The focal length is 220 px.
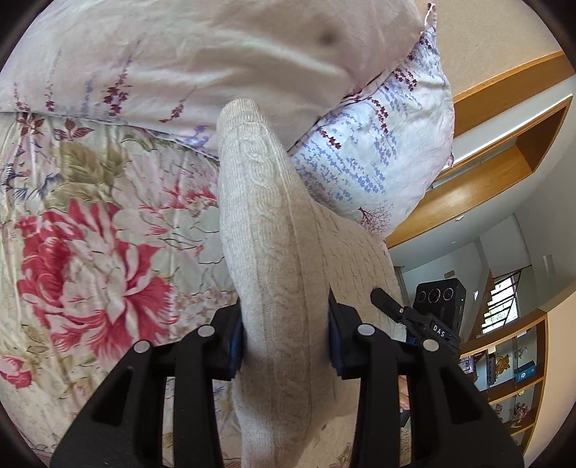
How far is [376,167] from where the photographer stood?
1.051 ft

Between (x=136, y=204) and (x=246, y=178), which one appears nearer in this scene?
(x=246, y=178)

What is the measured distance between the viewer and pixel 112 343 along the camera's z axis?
0.095m

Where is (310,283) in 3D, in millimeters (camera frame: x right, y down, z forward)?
(10, 20, 88)

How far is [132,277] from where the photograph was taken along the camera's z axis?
125 mm

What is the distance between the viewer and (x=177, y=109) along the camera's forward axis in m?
0.146

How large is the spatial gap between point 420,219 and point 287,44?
1.738 m

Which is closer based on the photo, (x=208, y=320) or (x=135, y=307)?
(x=135, y=307)

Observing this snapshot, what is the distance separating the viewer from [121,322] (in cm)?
10.6

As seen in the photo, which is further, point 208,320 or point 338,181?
point 338,181

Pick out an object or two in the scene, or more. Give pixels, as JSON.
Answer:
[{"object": "bunched beige cable-knit sweater", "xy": [281, 259]}]

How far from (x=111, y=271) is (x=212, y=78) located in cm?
15.7

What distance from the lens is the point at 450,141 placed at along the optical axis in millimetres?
380

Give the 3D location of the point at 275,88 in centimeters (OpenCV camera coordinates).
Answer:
(-1.1, -13.4, 17.0)

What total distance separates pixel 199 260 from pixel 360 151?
10.09 inches

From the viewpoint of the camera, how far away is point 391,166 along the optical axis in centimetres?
33.2

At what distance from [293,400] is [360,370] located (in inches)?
1.24

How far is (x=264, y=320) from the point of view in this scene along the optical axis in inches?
3.09
